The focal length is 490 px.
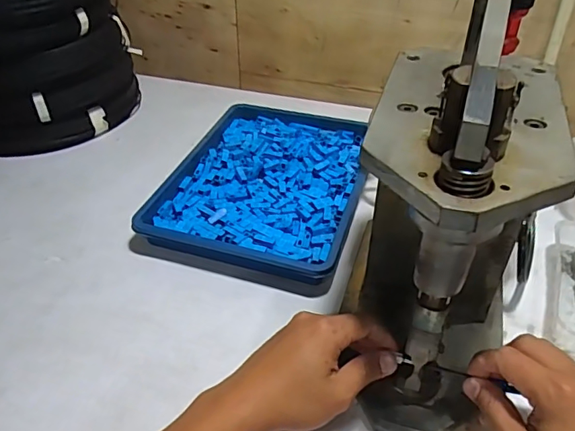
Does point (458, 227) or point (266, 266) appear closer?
point (458, 227)

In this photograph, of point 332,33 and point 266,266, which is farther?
point 332,33

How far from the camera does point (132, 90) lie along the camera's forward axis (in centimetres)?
82.0

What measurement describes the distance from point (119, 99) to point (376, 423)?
625 mm

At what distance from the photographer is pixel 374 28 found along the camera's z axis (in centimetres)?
87.3

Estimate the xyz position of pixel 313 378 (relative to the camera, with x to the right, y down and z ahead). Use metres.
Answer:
(0.019, 0.117, 0.351)

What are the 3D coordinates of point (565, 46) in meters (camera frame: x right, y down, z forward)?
(0.434, -0.265, 0.795)

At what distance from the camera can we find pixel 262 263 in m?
0.541

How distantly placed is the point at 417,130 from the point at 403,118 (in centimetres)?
2.0

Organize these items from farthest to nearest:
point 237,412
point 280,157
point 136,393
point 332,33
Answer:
point 332,33 > point 280,157 > point 136,393 > point 237,412

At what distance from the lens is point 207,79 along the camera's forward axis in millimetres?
1018

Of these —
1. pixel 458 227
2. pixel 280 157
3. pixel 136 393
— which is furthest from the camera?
pixel 280 157

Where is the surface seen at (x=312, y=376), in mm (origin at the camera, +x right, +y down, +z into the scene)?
(18, 115, 351)

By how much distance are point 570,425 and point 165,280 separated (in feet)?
1.306

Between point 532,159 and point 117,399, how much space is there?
37.7 cm

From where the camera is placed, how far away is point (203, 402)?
0.354 m

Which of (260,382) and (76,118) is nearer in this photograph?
(260,382)

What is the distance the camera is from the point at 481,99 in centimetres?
28.8

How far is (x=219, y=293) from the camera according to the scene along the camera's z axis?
1.727ft

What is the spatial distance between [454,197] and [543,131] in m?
0.111

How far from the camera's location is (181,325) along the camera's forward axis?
49.4cm

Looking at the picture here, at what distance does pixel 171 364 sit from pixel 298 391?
16.3cm

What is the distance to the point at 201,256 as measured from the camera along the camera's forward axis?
564mm
